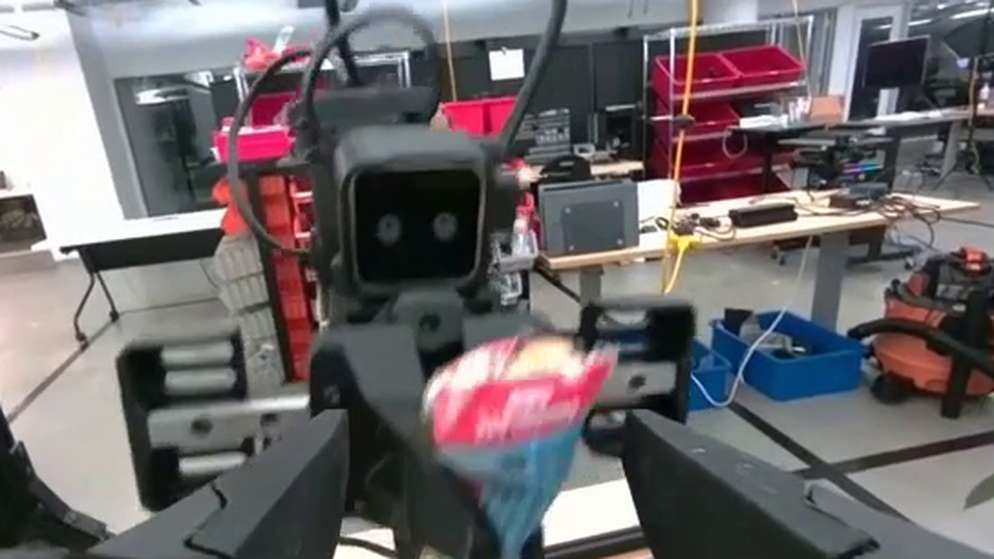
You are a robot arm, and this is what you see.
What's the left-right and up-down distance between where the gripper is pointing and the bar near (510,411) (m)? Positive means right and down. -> [+0.004, -0.006]
